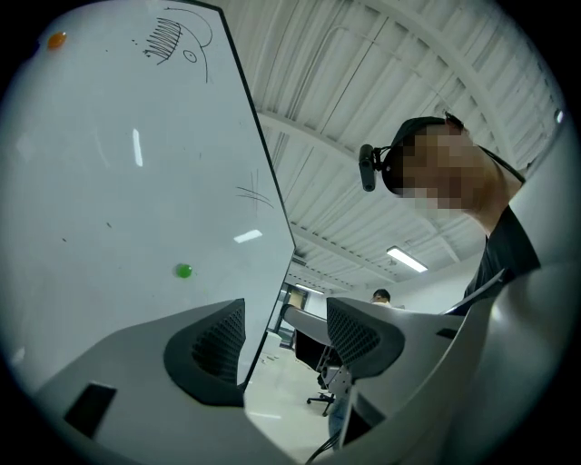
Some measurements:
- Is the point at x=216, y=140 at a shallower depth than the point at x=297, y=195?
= yes
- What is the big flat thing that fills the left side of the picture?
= It is a whiteboard.
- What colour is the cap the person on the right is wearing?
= The cap is black.
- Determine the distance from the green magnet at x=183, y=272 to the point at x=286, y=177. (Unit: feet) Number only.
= 6.4
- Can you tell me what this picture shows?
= A tilted wide-angle view from a gripper shows a large whiteboard with a few marks and round magnets on it, and a person in a dark cap with a device mounted on the front, inside a room with a white corrugated ceiling.
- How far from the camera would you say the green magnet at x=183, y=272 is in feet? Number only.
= 0.8
